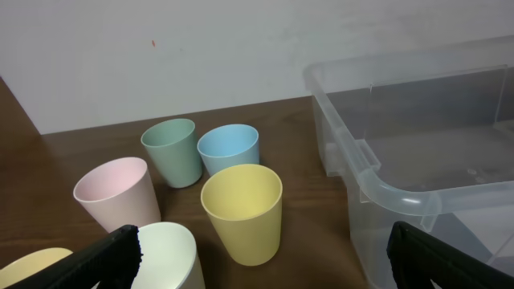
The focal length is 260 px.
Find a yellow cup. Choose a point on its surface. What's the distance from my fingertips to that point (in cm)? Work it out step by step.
Where the fingertips would meet: pixel (256, 237), depth: about 9.5 cm
Yellow cup: pixel (242, 192), depth: about 28.5 cm
Ahead = object depth - fingertip depth = 28.5 - 9.5 = 19.0 cm
Right of the fingertips: about -1.7 cm
Down from the fingertips: about 1.8 cm
Total distance = sqrt(ahead^2 + right^2 + down^2) = sqrt(19.0^2 + (-1.7)^2 + 1.8^2) = 19.2 cm
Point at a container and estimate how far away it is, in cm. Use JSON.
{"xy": [414, 107], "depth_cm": 39.5}
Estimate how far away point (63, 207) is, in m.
0.387
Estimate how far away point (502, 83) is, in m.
0.377
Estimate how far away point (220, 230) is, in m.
0.236
